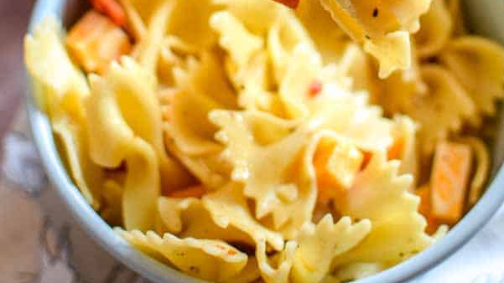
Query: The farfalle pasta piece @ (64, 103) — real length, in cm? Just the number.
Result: 5.3
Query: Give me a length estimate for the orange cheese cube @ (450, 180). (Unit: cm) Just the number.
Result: 2.3
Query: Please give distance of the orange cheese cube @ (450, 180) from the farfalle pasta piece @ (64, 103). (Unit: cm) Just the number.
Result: 10.9
